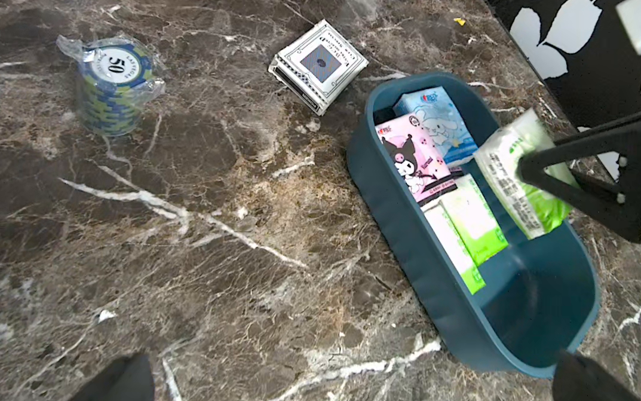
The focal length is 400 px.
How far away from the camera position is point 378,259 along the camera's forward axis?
345 mm

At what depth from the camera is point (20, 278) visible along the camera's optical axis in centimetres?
24.6

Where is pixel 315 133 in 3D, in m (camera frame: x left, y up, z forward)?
(0.003, 0.060, 0.373)

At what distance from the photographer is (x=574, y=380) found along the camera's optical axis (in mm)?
91

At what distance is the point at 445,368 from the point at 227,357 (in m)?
0.171

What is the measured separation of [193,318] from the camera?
272mm

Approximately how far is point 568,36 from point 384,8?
0.374 metres

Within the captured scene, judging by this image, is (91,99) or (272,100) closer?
(91,99)

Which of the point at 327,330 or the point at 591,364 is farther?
the point at 327,330

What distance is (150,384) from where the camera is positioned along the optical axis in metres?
0.105

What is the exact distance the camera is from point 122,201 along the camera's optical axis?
282 millimetres

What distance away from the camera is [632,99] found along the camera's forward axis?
23.27 inches

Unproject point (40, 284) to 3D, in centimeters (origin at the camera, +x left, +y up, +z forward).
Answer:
(15.3, -4.1, 24.8)

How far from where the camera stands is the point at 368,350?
0.309m

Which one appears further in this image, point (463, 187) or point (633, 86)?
point (633, 86)

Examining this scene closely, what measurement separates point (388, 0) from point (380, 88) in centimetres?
25.4

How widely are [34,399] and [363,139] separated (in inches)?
9.56
